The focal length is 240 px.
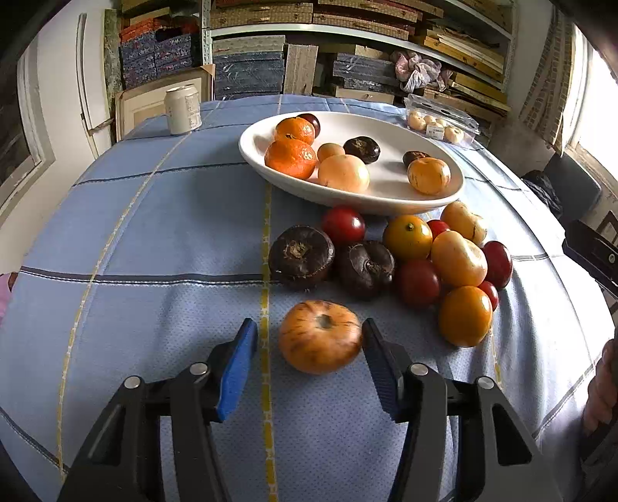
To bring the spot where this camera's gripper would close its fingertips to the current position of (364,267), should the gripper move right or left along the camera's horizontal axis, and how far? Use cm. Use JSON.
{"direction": "right", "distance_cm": 3.4}

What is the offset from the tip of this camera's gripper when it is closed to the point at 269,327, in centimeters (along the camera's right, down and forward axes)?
(-2.4, 0.3, 0.4)

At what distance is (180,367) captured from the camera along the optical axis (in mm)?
112

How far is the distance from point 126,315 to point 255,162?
0.155 metres

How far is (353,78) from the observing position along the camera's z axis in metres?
1.010

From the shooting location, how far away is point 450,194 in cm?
19.5

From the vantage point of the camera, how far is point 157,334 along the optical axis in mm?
122

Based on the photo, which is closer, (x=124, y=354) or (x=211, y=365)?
(x=211, y=365)

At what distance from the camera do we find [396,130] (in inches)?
12.05

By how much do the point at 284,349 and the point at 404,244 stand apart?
0.332ft

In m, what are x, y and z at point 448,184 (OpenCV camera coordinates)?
(0.147, -0.084, 0.213)

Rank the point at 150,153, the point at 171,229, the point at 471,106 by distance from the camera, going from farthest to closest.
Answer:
the point at 471,106, the point at 150,153, the point at 171,229

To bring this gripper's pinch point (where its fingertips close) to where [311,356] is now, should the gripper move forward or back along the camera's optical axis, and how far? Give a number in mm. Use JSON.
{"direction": "back", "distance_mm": 31}

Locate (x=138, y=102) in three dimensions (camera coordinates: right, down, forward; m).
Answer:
(-0.973, -0.905, 0.837)

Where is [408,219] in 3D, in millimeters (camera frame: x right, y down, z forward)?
(67, -30, 151)

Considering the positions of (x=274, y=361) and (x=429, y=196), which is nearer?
(x=274, y=361)

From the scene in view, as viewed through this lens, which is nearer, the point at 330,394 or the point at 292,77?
the point at 330,394

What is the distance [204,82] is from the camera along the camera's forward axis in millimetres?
888

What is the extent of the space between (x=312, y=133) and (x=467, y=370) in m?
0.274

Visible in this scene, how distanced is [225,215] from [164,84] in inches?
52.95

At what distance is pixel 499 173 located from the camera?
347 mm

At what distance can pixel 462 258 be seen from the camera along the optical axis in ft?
0.413

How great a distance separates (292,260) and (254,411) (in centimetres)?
9.0

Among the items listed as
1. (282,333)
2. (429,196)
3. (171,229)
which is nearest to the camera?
(282,333)

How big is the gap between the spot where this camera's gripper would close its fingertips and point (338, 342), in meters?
0.032

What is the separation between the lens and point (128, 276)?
0.481 feet

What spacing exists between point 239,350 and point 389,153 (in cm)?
30.8
